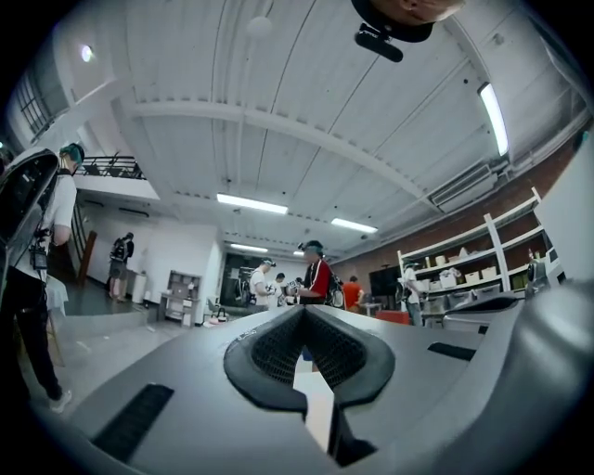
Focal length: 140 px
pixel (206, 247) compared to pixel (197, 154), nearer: Pixel (197, 154)
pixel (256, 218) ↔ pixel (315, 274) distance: 2.87 m
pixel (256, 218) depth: 3.75 m
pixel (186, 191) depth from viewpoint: 2.63 m
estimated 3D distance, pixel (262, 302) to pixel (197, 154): 2.68 m
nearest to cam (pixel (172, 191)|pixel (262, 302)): Pixel (262, 302)
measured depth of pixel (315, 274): 1.38 m
